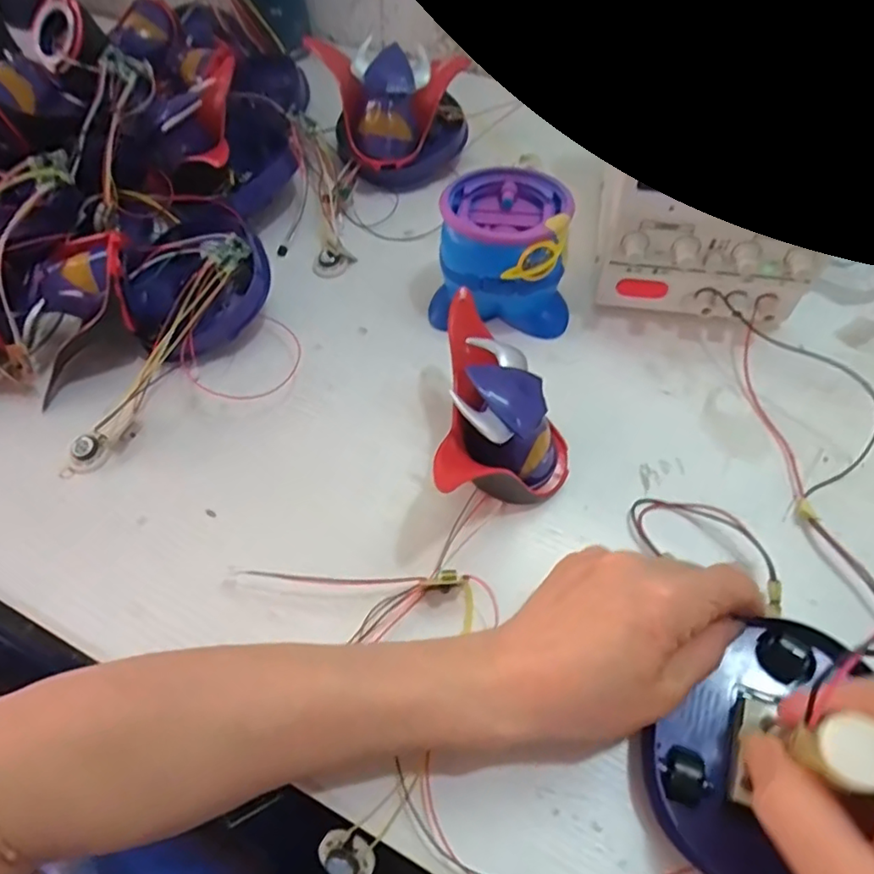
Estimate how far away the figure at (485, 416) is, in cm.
33.4
